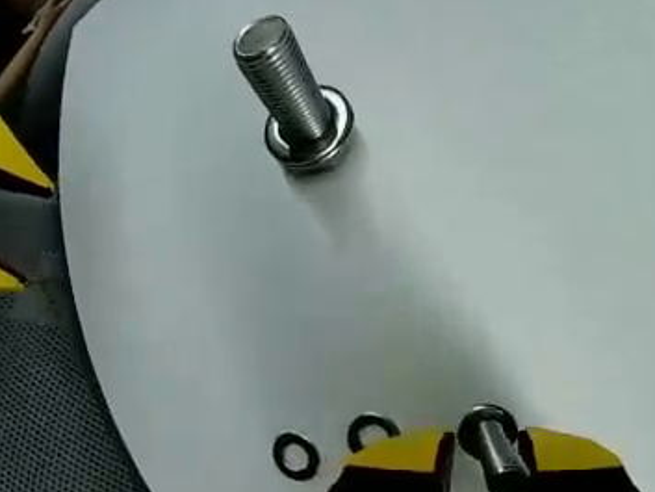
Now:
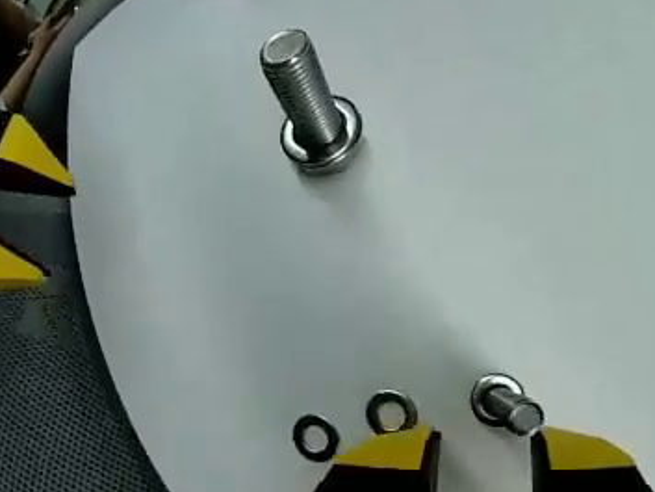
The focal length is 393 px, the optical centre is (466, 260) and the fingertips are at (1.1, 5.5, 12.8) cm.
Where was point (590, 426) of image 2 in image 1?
[578, 427]
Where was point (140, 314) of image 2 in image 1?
[127, 319]
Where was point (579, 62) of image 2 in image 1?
[598, 53]
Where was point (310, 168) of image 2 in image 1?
[297, 166]
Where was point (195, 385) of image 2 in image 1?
[180, 395]
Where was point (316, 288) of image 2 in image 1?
[302, 298]
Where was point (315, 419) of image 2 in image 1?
[295, 438]
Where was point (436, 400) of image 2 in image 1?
[425, 422]
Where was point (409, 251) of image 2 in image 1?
[404, 260]
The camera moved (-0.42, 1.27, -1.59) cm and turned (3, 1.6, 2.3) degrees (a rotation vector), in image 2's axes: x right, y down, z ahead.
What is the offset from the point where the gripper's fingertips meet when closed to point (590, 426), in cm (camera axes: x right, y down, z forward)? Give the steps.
In image 1: (578, 427)
Lens distortion: too large to triangulate
Depth ≈ 14.2 cm
Right of the camera ≈ 5.0 cm
Down from the camera ≈ 6.7 cm
Offset = (right, down, depth) - fingertips = (5.0, 6.7, 14.2) - (1.1, 5.5, 12.8) = (3.9, 1.2, 1.4) cm
Would the fingertips close on that exact spot? maybe
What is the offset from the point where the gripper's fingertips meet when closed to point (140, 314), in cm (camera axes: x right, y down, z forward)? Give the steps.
In image 1: (127, 319)
Lens distortion: too large to triangulate
Depth ≈ 14.3 cm
Right of the camera ≈ -16.2 cm
Down from the camera ≈ 2.7 cm
Offset = (right, down, depth) - fingertips = (-16.2, 2.7, 14.3) - (1.1, 5.5, 12.8) = (-17.3, -2.8, 1.5) cm
Would the fingertips close on that exact spot? no
